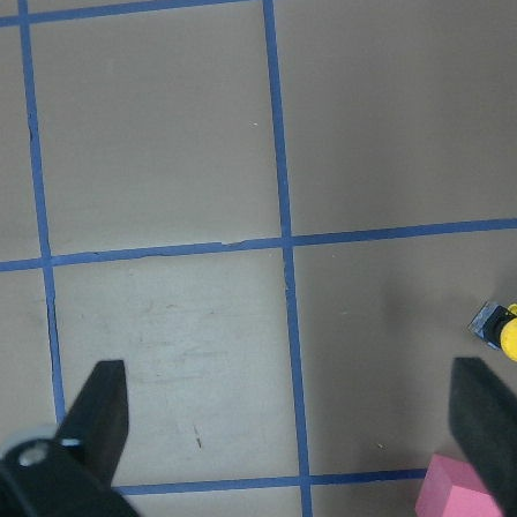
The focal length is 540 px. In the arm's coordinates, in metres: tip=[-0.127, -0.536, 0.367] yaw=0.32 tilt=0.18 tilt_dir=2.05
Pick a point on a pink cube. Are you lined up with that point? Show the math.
Pink cube: at (454, 493)
Going straight down, the gripper lands at: (281, 268)
Offset right in the image ≈ 0.146 m
Offset up in the image ≈ -0.191 m
Image right, in the arm's axes = (cos(yaw), sin(yaw)) = (cos(0.32), sin(0.32)) = (0.949, 0.315)
Image up, in the arm's axes = (-sin(yaw), cos(yaw)) = (-0.315, 0.949)
Move = offset right × image right + offset up × image up = 0.146 × (0.949, 0.315) + (-0.191) × (-0.315, 0.949) = (0.199, -0.135) m
Goal = tip + move = (-0.127, -0.536) + (0.199, -0.135) = (0.072, -0.671) m
Distance to move = √(0.199² + (-0.135)²) = 0.240 m
Lined up (within 0.02 m)? 0.240 ≥ 0.02, so no
